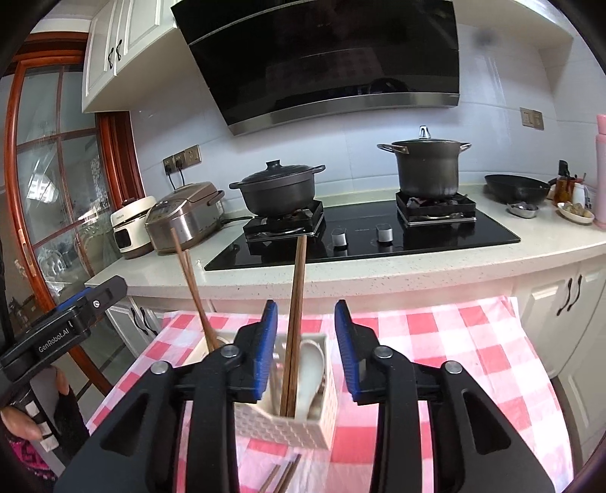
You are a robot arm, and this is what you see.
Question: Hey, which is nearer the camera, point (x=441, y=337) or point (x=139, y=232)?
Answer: Point (x=441, y=337)

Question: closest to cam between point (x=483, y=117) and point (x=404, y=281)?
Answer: Point (x=404, y=281)

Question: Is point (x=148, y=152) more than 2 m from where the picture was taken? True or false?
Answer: False

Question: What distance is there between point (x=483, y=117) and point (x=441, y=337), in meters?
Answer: About 0.942 m

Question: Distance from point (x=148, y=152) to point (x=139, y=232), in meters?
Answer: About 0.541 m

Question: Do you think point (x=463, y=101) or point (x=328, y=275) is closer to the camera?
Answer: Point (x=328, y=275)

